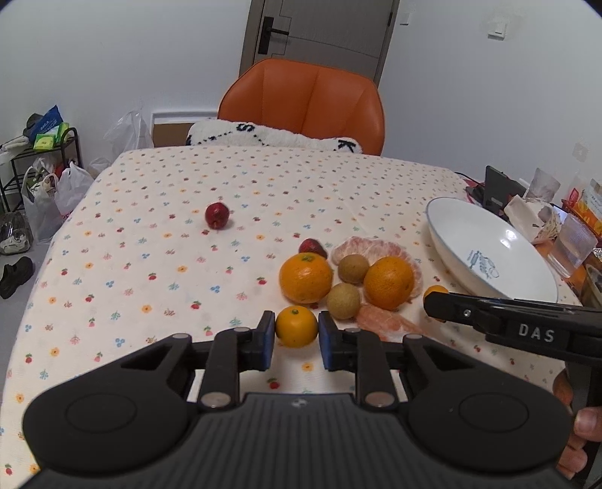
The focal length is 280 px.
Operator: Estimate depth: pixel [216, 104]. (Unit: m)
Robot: 1.425 m.
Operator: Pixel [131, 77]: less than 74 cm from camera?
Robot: No.
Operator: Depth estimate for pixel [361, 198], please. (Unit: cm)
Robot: 37.2 cm.
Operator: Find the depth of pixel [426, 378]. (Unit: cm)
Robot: 6.4 cm.
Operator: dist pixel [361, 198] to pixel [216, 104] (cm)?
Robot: 143.2 cm.
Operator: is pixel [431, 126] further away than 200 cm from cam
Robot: No.
